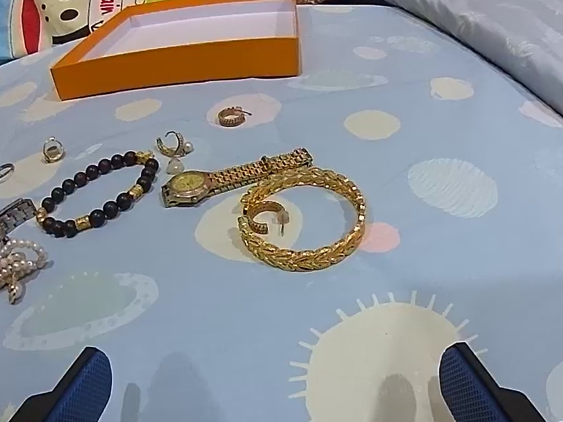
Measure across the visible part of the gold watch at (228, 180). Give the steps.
Real span ~ 7.9 cm
Endpoints: (161, 194), (311, 164)
Span in the image = sqrt((311 - 161)**2 + (194 - 164)**2) = 153 px
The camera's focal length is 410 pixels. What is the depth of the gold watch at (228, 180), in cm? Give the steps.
Distance from the camera = focal length * real span / span in the image = 410 * 7.9 / 153 = 21.2 cm
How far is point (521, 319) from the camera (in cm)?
13.8
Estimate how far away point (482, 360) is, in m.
0.129
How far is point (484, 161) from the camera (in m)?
0.208
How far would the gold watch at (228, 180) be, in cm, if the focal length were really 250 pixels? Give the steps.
Distance from the camera = focal length * real span / span in the image = 250 * 7.9 / 153 = 12.9 cm
